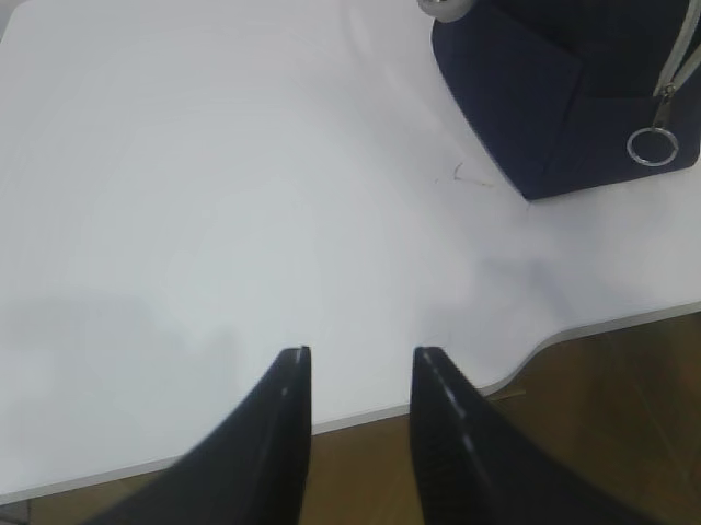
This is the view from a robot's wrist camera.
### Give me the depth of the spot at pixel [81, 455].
13.8in

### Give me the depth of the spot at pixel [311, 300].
16.1in

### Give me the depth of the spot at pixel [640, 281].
15.7in

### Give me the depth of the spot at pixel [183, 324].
15.9in

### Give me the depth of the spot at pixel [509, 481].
2.7in

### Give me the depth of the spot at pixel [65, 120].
21.9in

